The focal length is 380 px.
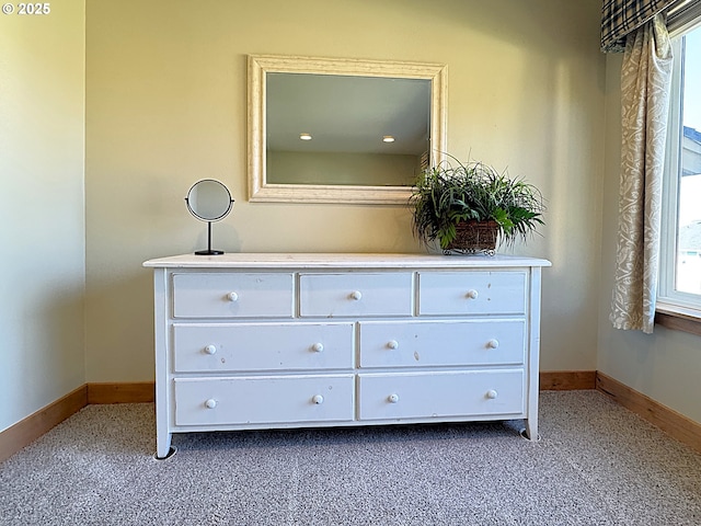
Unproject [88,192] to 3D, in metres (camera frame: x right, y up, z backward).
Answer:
(-1.38, 0.37, -2.02)

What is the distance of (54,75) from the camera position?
181 centimetres

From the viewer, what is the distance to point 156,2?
201 centimetres

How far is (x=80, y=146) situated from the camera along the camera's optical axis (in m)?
1.98

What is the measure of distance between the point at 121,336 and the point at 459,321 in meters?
1.77

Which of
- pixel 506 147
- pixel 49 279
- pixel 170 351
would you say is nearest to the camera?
pixel 170 351

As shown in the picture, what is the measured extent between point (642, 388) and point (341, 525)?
171 centimetres

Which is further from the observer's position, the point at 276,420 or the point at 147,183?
the point at 147,183

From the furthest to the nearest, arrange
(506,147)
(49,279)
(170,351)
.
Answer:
(506,147) → (49,279) → (170,351)

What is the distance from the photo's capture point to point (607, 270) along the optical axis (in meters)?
2.22

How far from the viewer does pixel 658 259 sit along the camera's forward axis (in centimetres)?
186

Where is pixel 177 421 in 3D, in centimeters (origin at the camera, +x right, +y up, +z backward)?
(-70, -64, -156)

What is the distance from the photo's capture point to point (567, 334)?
2291mm

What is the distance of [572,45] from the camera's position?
2.21 m

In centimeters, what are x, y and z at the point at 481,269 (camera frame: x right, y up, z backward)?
(56, -3, -166)

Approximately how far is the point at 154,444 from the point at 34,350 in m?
0.70

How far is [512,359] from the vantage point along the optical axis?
5.58ft

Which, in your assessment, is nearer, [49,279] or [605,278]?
[49,279]

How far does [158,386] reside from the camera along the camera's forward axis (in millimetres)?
1545

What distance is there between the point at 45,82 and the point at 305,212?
4.31 ft

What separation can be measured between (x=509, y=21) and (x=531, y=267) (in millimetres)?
1471

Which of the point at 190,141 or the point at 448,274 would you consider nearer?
the point at 448,274

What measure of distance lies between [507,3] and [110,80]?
2.20 m
